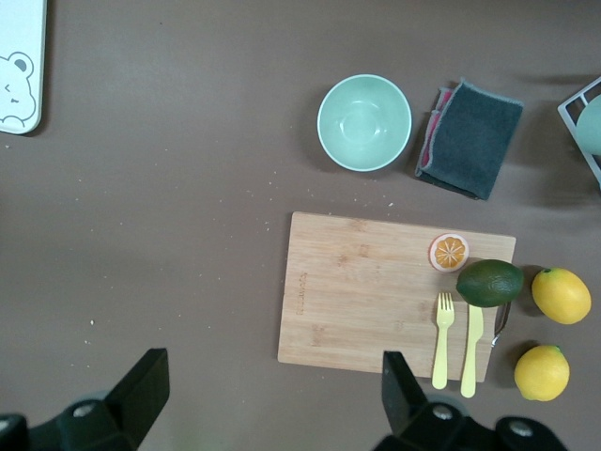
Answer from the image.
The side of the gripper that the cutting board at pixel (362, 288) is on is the right.
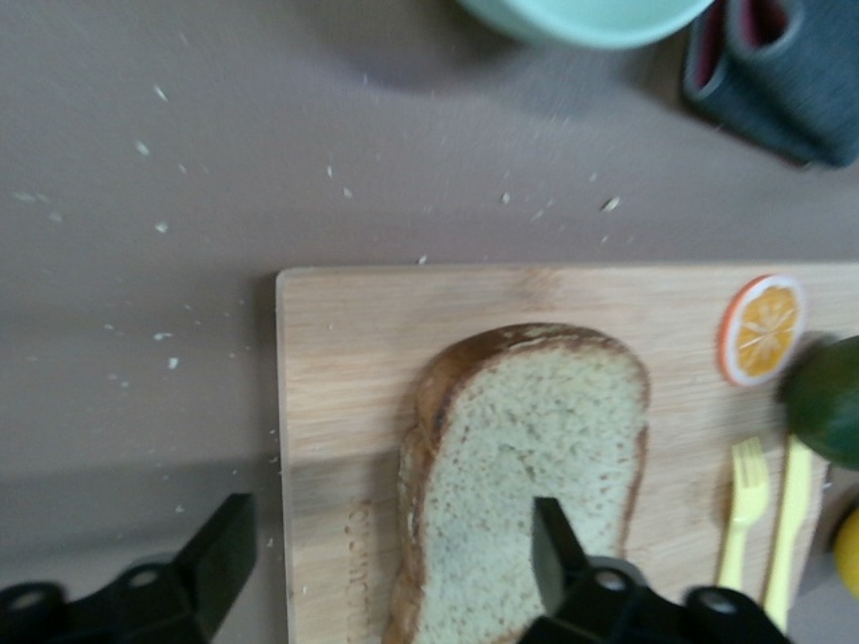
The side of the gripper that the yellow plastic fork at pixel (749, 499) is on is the right.
